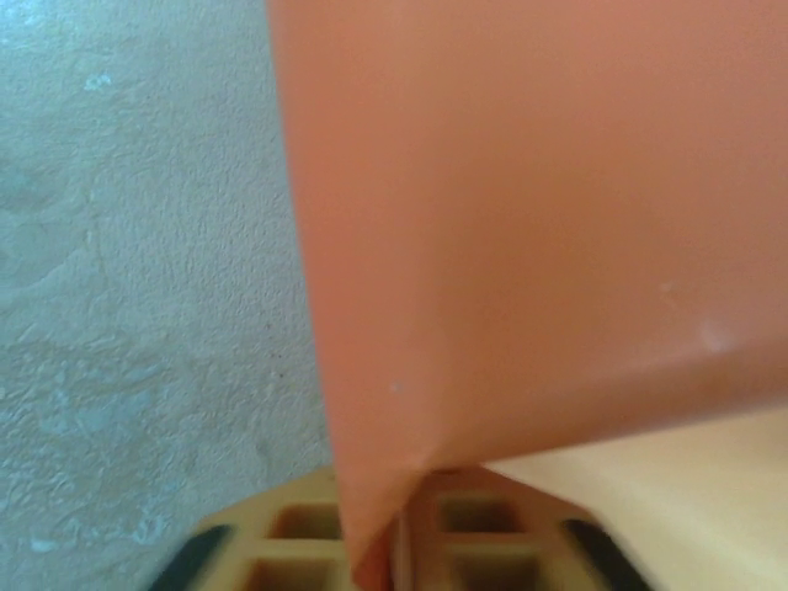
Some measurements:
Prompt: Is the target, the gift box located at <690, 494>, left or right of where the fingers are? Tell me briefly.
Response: Confirmed: right.

